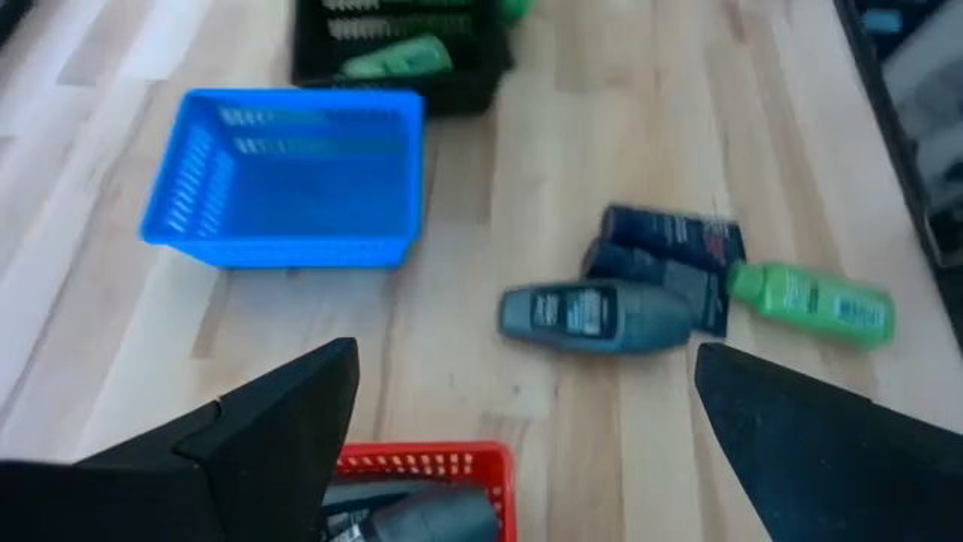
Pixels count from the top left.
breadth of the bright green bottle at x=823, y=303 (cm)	4
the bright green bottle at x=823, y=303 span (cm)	11
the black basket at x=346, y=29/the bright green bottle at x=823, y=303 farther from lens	black basket
